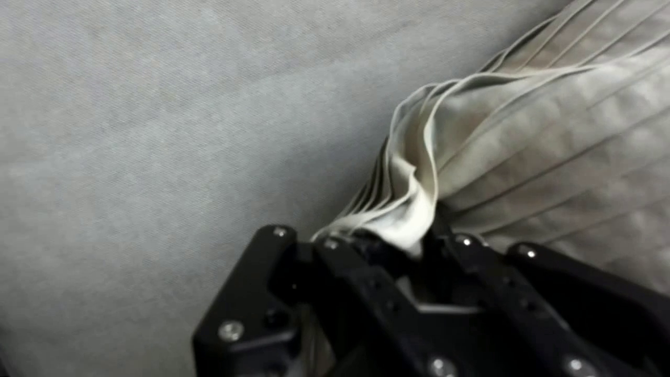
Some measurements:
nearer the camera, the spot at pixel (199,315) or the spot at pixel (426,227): The spot at pixel (426,227).
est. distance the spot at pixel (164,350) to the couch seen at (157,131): 14.8 cm.
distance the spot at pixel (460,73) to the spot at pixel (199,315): 24.5 cm.
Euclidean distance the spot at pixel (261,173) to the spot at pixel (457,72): 15.1 cm.
